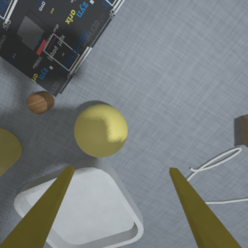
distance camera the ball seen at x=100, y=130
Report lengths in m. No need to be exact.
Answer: The depth is 0.14 metres.
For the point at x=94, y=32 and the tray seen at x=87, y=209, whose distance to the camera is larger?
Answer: the tray seen at x=87, y=209
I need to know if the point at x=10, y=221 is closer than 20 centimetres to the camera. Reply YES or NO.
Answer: NO
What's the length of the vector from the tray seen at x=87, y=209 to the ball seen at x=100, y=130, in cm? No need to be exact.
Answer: Best guess: 17 centimetres.
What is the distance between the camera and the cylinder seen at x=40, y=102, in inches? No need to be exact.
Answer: Around 7 inches.
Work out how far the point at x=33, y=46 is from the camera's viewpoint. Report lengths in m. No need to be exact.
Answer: Depth: 0.15 metres.
